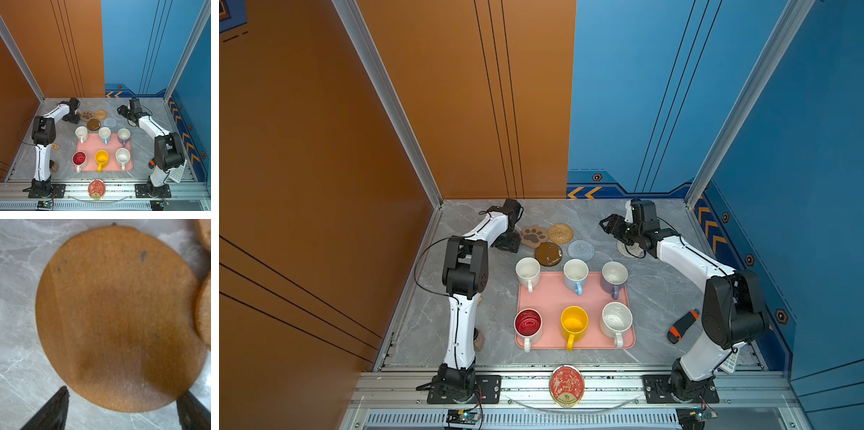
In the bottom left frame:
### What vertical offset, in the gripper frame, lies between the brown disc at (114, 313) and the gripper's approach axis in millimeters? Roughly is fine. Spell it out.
up fifty-two millimetres

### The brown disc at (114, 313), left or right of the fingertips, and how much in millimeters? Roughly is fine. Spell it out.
left four millimetres

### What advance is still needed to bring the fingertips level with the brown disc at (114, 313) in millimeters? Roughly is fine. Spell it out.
twelve millimetres

